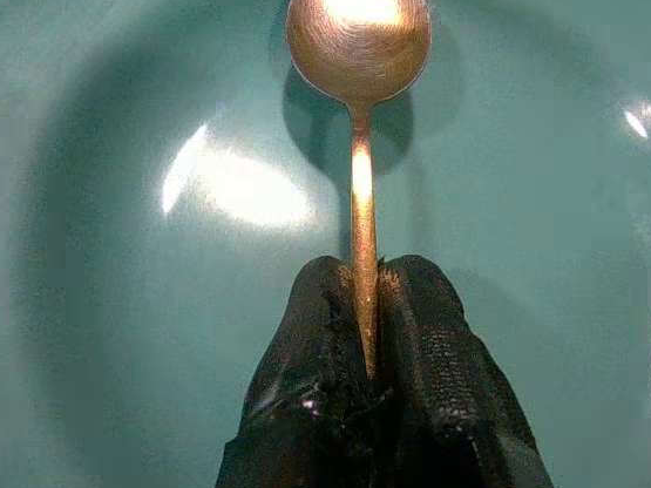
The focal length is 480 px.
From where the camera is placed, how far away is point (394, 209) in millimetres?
123

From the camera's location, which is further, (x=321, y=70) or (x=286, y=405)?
(x=321, y=70)

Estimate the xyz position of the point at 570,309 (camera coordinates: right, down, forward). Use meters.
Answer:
(0.063, 0.017, 0.121)

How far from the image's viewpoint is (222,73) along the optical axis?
0.122 meters

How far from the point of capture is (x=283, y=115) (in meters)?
0.125

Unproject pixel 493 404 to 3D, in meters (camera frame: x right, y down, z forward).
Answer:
(0.022, 0.021, 0.063)

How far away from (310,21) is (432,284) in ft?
0.229

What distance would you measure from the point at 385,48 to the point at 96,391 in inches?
3.94

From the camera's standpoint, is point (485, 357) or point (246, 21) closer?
point (485, 357)

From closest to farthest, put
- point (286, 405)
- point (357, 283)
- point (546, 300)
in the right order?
point (286, 405) < point (357, 283) < point (546, 300)

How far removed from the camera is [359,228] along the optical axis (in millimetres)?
100

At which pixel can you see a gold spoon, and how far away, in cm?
[360,20], 11.1 cm

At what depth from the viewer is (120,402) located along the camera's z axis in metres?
0.098

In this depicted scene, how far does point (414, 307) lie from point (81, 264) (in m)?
0.073

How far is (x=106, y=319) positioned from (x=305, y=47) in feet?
0.254

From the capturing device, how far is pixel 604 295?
0.123 m

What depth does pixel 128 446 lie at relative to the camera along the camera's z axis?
96mm

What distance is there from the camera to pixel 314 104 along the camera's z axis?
0.419 feet
